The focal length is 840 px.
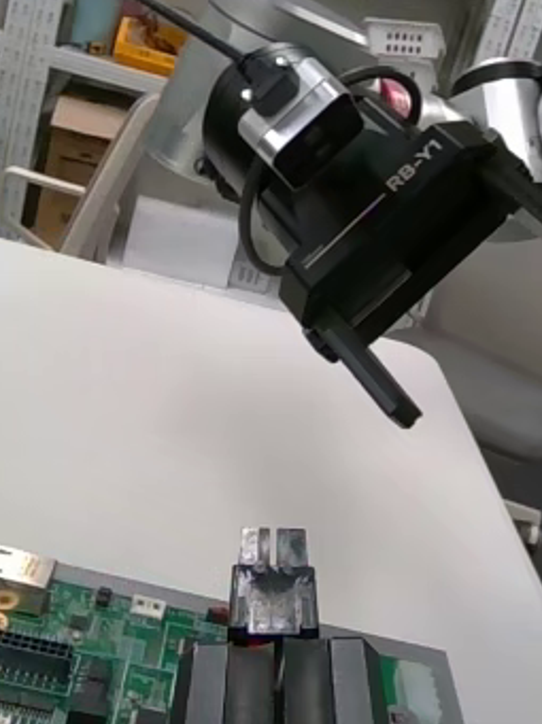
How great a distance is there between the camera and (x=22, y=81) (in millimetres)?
2708

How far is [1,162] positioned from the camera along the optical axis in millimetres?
2794

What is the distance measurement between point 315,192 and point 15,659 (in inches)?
8.59

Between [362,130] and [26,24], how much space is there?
2.652 m

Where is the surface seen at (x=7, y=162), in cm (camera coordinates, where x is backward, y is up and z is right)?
(-279.2, 67.6, -88.6)

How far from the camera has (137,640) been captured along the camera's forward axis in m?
0.304

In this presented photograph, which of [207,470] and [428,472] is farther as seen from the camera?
[428,472]

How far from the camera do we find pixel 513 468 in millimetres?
3026

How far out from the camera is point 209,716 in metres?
0.092

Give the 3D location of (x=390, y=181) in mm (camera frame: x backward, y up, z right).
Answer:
(-358, 79, 52)

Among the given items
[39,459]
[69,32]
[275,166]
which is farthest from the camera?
[69,32]

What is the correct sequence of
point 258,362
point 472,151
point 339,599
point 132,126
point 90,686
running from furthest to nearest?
point 132,126 → point 258,362 → point 339,599 → point 472,151 → point 90,686

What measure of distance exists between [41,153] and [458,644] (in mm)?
2605

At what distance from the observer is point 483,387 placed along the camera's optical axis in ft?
6.453

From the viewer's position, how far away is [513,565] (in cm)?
72.1

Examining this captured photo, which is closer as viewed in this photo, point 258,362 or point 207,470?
point 207,470

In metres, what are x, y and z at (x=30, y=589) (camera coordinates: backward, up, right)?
(-0.295, -0.077, -0.082)

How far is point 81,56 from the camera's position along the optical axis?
2.701 meters

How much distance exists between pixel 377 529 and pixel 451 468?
181mm

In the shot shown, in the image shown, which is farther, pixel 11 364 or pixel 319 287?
pixel 11 364

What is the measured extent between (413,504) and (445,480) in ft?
0.237

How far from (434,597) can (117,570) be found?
0.241 meters

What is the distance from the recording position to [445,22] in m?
3.053
